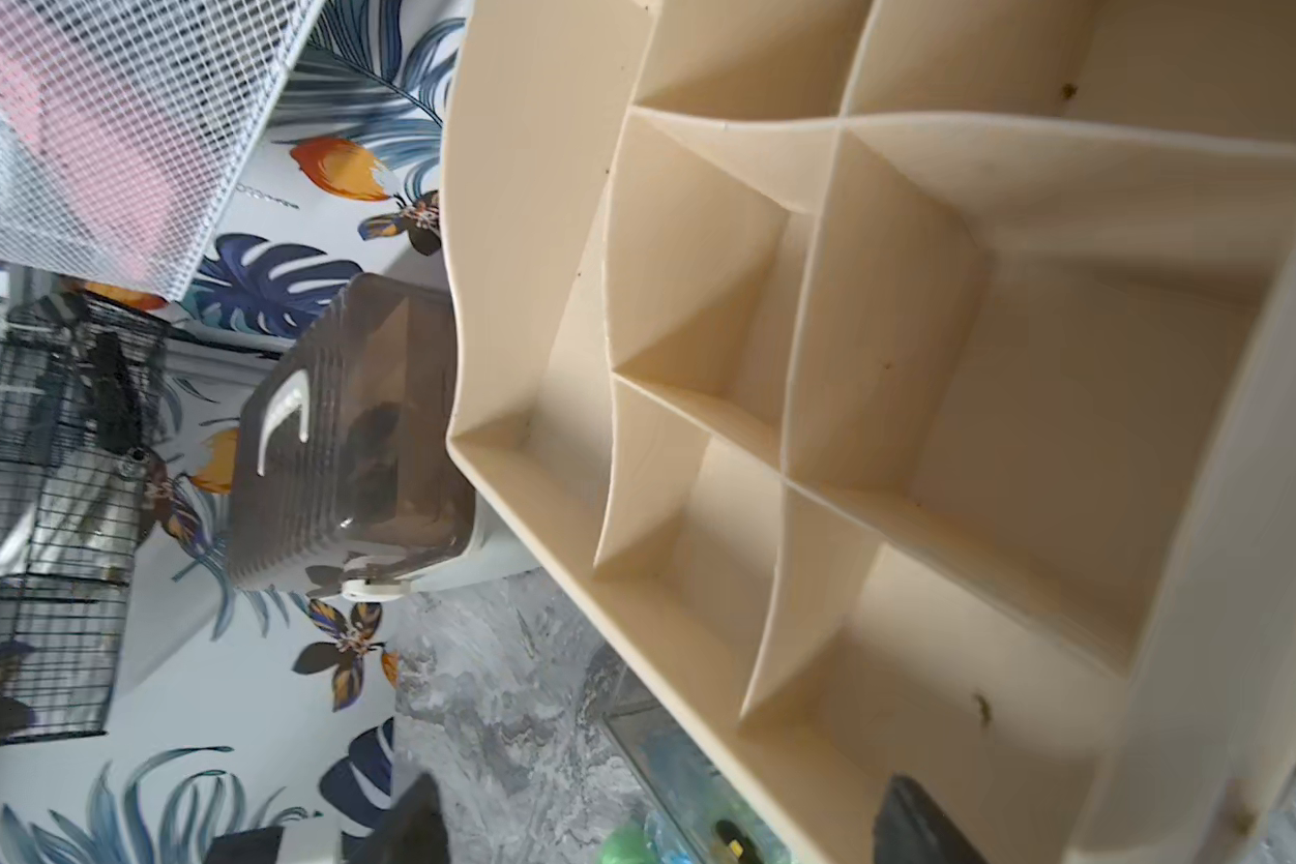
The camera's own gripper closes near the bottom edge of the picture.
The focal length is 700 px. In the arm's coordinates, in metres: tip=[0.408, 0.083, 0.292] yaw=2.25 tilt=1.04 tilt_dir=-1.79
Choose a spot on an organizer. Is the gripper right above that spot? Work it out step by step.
Organizer: at (994, 358)
Where the gripper would land: (830, 785)
Offset right in the picture ≈ 0.031 m
Offset up in the picture ≈ 0.069 m
Picture right, in the arm's axes = (cos(yaw), sin(yaw)) = (cos(2.25), sin(2.25)) = (-0.628, 0.778)
Picture up, in the arm's axes = (-sin(yaw), cos(yaw)) = (-0.778, -0.628)
Move = offset right × picture right + offset up × picture up = 0.031 × (-0.628, 0.778) + 0.069 × (-0.778, -0.628) = (-0.073, -0.019) m
Target = tip + move = (0.408, 0.083) + (-0.073, -0.019) = (0.335, 0.064) m
Length of the move = √((-0.073)² + (-0.019)²) = 0.075 m
Lined up (within 0.02 m)? 0.075 ≥ 0.02, so no
